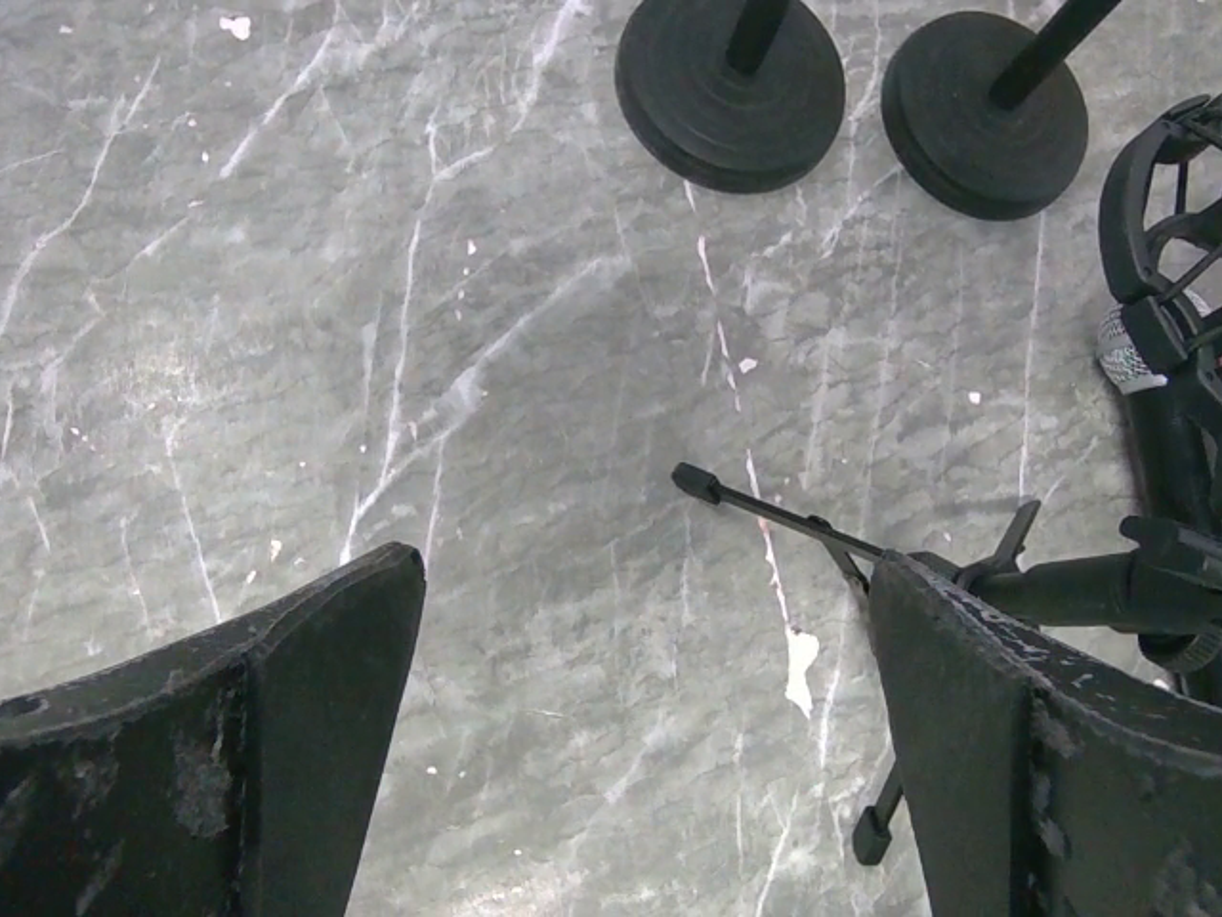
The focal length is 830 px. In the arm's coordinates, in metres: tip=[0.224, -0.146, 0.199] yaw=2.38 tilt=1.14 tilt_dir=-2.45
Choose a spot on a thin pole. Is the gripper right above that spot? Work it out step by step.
Thin pole: at (1035, 65)
Going straight down, the gripper lands at: (545, 616)
Gap right in the picture ≈ 0.204 m
Gap up in the picture ≈ 0.248 m
Picture right, in the arm's axes = (cos(yaw), sin(yaw)) = (cos(2.38), sin(2.38)) = (-0.724, 0.690)
Picture up, in the arm's axes = (-sin(yaw), cos(yaw)) = (-0.690, -0.724)
Move = gap right × picture right + gap up × picture up = 0.204 × (-0.724, 0.690) + 0.248 × (-0.690, -0.724) = (-0.319, -0.039) m
Goal = tip + move = (0.224, -0.146) + (-0.319, -0.039) = (-0.095, -0.185) m
Distance to move = √((-0.319)² + (-0.039)²) = 0.321 m
Lined up (within 0.02 m)? 0.321 ≥ 0.02, so no
